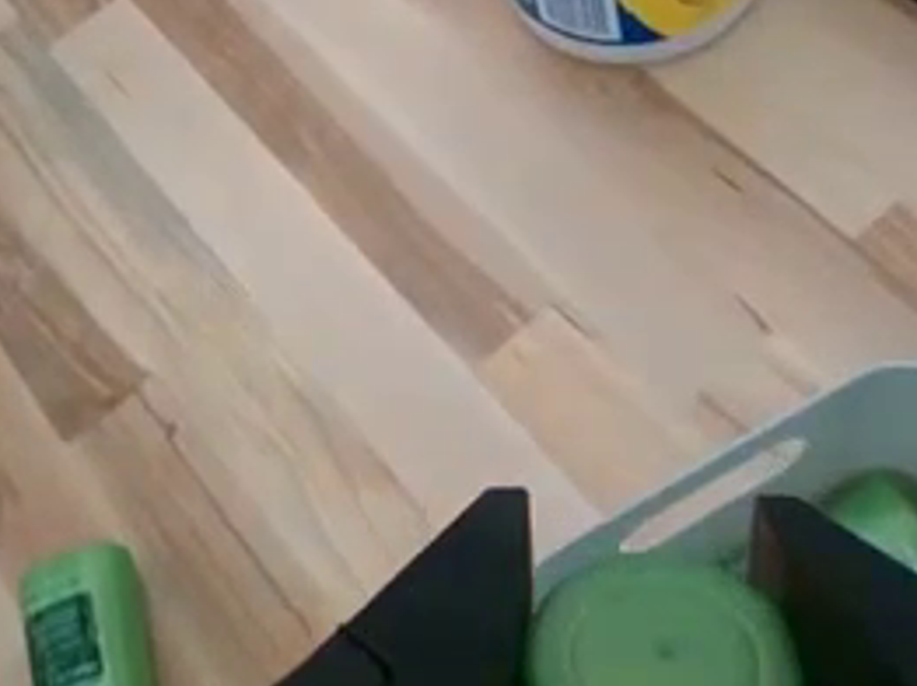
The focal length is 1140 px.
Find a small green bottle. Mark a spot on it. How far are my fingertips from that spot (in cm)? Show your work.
Where the fingertips would meet: at (652, 545), depth: about 10.9 cm
Small green bottle: at (82, 589), depth: about 37.1 cm
Forward = object depth - fingertip depth = 37.1 - 10.9 = 26.2 cm
Right of the fingertips: about -16.0 cm
Down from the fingertips: about 5.9 cm
Straight-line distance = sqrt(forward^2 + right^2 + down^2) = sqrt(26.2^2 + (-16.0)^2 + 5.9^2) = 31.3 cm
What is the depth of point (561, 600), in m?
0.09
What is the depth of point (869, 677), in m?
0.07
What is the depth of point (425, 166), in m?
0.46
